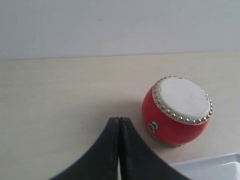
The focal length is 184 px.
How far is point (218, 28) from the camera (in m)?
0.697
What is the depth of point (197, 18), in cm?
63.3
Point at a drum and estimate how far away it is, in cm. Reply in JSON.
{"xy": [176, 111], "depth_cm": 35.5}
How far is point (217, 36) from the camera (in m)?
0.727
